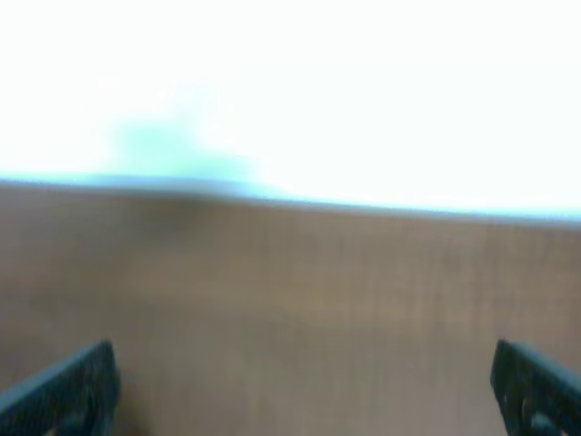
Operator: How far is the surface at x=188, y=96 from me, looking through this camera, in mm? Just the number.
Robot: 371
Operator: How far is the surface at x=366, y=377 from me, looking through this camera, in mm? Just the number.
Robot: 385
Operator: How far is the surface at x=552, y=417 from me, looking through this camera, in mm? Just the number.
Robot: 72
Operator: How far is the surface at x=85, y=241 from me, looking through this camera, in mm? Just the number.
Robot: 508
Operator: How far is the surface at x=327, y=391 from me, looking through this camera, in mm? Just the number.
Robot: 384
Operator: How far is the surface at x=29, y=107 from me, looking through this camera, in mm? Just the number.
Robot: 426
